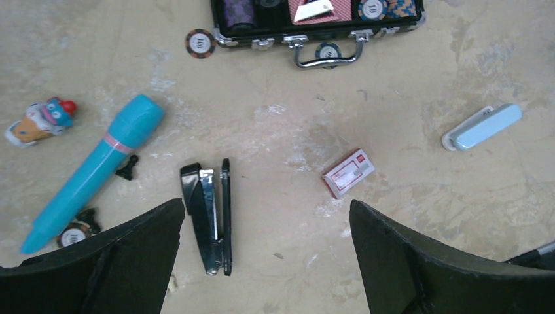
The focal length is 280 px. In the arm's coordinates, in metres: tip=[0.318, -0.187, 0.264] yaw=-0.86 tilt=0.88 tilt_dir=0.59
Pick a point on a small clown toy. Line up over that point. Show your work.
Small clown toy: pixel (39, 121)
Where the gripper would land: (246, 181)
Offset right in the picture ≈ -0.239 m
Offset up in the picture ≈ 0.071 m
Picture right, in the arm's axes = (cos(yaw), sin(yaw)) = (cos(-0.86), sin(-0.86)) = (0.652, -0.758)
Picture up, in the arm's axes = (-sin(yaw), cos(yaw)) = (0.758, 0.652)
Move = offset right × picture right + offset up × picture up = -0.239 × (0.652, -0.758) + 0.071 × (0.758, 0.652) = (-0.102, 0.227) m
New position = tip + move = (0.318, -0.187) + (-0.102, 0.227) = (0.216, 0.040) m
Length of the move = √((-0.102)² + 0.227²) = 0.249 m
Lined up already (within 0.02 m)? 0.249 ≥ 0.02, so no
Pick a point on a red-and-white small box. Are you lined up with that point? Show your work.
Red-and-white small box: pixel (349, 172)
Where the gripper would land: (246, 181)
Offset right in the picture ≈ 0.149 m
Offset up in the picture ≈ 0.015 m
Picture right, in the arm's axes = (cos(yaw), sin(yaw)) = (cos(-0.86), sin(-0.86)) = (0.652, -0.758)
Picture up, in the arm's axes = (-sin(yaw), cos(yaw)) = (0.758, 0.652)
Move = offset right × picture right + offset up × picture up = 0.149 × (0.652, -0.758) + 0.015 × (0.758, 0.652) = (0.109, -0.103) m
New position = tip + move = (0.318, -0.187) + (0.109, -0.103) = (0.427, -0.290) m
Length of the move = √(0.109² + (-0.103)²) = 0.150 m
Lined up (within 0.02 m)? 0.150 ≥ 0.02, so no
